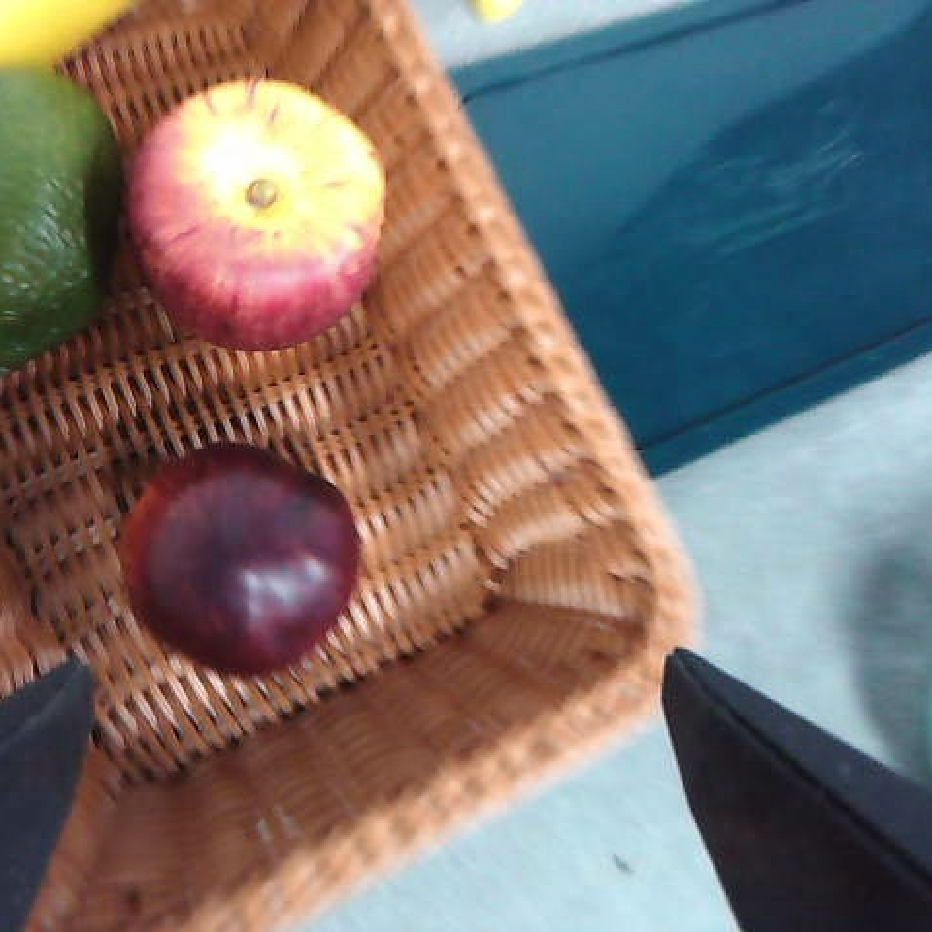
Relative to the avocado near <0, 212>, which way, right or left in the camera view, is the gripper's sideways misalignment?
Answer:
right
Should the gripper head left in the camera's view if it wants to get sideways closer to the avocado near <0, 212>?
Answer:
yes
